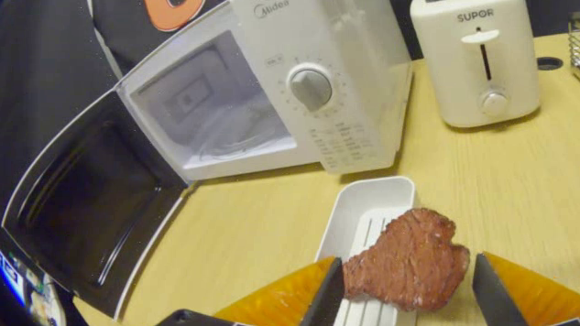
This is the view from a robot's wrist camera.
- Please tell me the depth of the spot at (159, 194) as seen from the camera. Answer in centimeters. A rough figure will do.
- Somewhere near 48 cm.
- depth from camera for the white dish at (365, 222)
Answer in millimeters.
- I'd say 256 mm.
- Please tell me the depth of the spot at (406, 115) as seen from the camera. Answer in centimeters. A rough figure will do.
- Maybe 38 cm.
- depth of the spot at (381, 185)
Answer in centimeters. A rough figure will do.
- Around 25 cm.
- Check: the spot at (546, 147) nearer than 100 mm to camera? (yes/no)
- no
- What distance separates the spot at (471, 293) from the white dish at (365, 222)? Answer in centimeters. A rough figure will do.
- Best guess: 12 cm.
